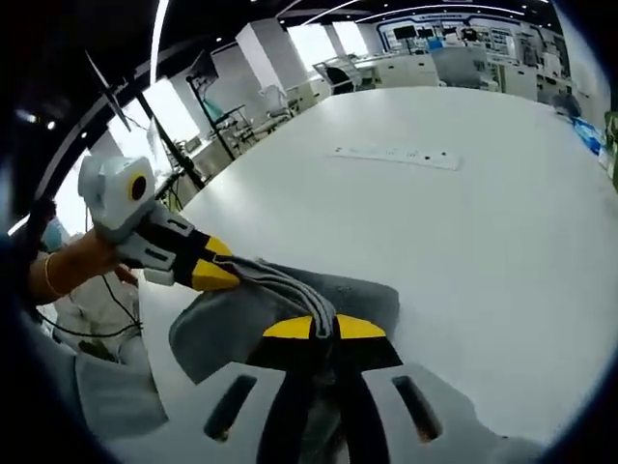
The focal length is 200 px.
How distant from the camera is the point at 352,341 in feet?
0.262

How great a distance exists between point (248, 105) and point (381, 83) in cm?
325.5

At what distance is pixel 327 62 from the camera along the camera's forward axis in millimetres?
2003

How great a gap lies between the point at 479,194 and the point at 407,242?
5.01 inches

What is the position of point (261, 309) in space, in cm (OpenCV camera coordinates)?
(-5.2, 7.6, 16.7)

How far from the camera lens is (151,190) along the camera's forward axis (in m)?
0.152

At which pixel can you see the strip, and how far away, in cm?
(394,154), 33.9 cm

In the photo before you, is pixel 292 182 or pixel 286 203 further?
pixel 292 182

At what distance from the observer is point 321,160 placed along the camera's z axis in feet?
1.389

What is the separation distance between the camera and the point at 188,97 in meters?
3.266

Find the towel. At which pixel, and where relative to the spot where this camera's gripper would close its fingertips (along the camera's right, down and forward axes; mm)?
(242,319), offset (-82, 31, 37)

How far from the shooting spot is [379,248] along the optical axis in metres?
0.221

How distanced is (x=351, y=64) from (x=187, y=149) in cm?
257.2

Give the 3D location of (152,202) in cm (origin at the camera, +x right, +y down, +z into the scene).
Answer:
(-17.8, -2.4, 16.3)

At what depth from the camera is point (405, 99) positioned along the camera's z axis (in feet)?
1.820

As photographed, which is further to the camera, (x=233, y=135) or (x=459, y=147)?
(x=233, y=135)

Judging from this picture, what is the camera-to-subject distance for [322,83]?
9.178 ft

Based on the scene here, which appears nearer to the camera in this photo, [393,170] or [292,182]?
[393,170]

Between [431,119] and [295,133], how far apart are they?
17.24 inches
